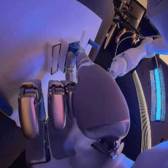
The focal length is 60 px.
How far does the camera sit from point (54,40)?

93 millimetres

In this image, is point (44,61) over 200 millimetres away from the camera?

no

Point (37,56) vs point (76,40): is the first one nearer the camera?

yes

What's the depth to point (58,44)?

93 millimetres

